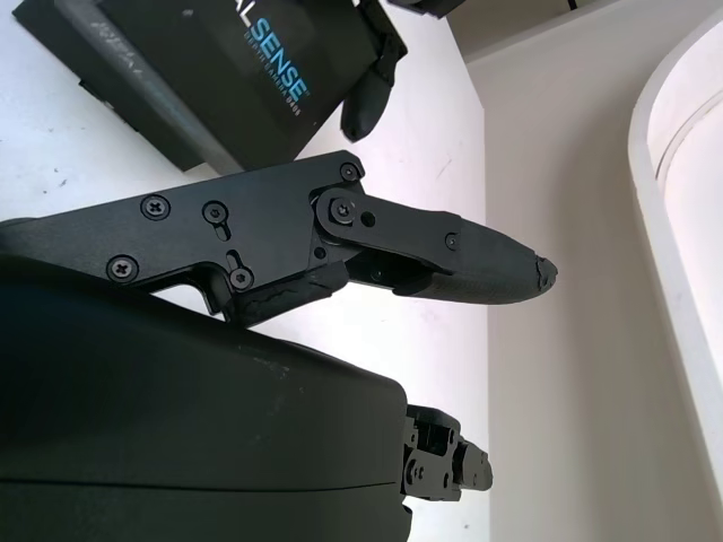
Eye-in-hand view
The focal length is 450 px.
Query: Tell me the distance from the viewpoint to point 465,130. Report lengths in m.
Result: Approximately 0.755 metres
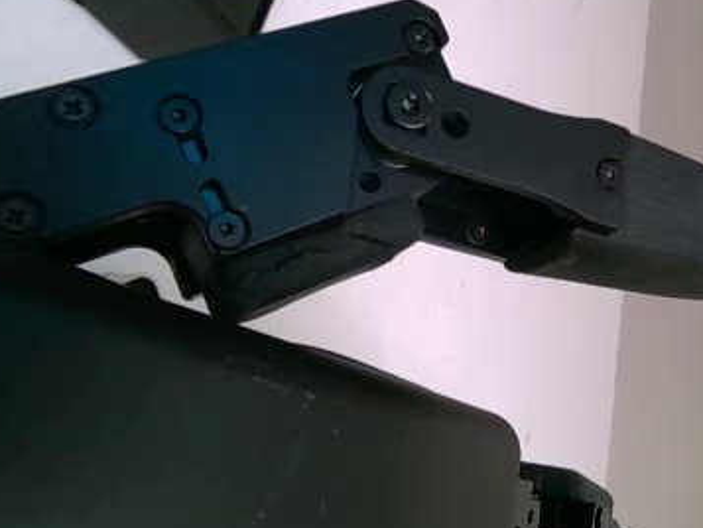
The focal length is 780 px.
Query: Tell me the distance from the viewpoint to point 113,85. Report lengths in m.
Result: Approximately 0.078 metres
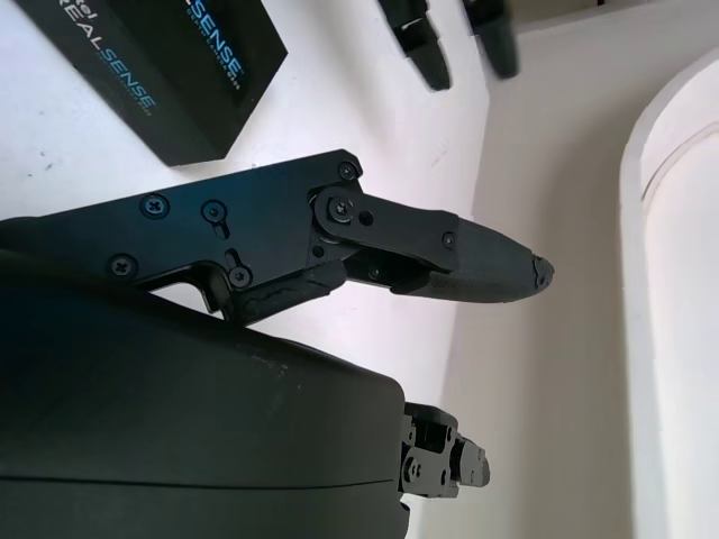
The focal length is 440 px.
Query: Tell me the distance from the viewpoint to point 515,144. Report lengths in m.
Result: Approximately 0.841 metres
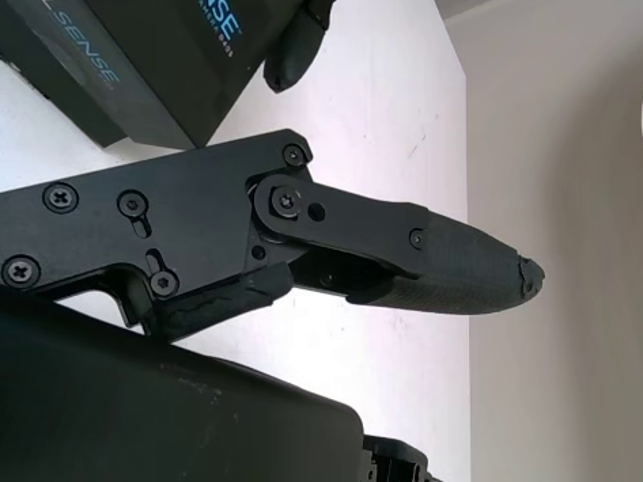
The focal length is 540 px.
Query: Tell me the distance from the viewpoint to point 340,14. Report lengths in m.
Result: Approximately 0.479 metres
